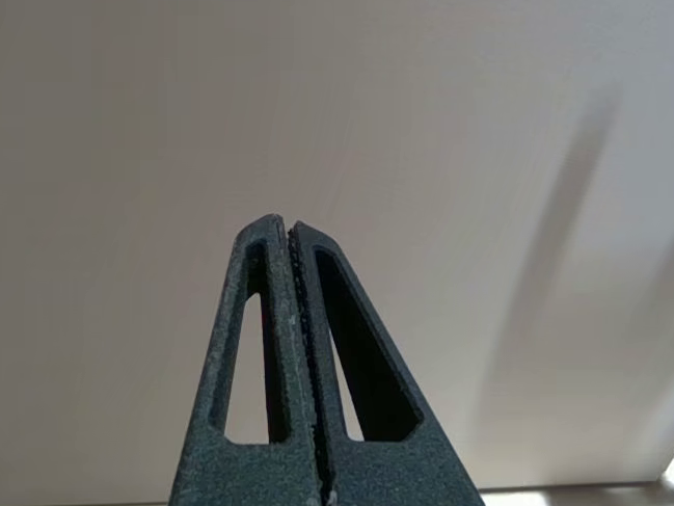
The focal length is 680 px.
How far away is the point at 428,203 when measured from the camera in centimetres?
58.8

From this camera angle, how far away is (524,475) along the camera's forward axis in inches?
34.19

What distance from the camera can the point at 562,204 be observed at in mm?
602

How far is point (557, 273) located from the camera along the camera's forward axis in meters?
0.654

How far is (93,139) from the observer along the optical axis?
1.692ft

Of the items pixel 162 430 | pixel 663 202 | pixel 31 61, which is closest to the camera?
pixel 31 61

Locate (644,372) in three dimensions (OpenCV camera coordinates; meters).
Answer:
(0.313, 0.125, 0.755)

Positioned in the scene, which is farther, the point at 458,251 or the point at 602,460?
the point at 602,460

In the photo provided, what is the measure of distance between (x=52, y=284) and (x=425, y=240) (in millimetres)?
342

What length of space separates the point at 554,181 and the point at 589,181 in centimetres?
2.8

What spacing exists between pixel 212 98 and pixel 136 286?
0.207 m

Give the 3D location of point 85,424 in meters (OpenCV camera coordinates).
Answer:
(-0.285, 0.198, 0.742)

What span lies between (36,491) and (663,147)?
788mm

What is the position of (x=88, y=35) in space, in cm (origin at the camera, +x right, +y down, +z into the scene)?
(-17.4, -15.4, 46.5)

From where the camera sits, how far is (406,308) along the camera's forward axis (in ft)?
2.180

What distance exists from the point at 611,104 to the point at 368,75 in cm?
18.4

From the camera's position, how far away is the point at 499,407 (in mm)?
776

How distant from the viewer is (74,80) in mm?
483

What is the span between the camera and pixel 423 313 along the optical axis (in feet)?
2.200

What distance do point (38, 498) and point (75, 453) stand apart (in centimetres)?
12.6

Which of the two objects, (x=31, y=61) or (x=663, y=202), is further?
(x=663, y=202)

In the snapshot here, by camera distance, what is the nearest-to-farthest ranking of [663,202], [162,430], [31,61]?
[31,61], [663,202], [162,430]
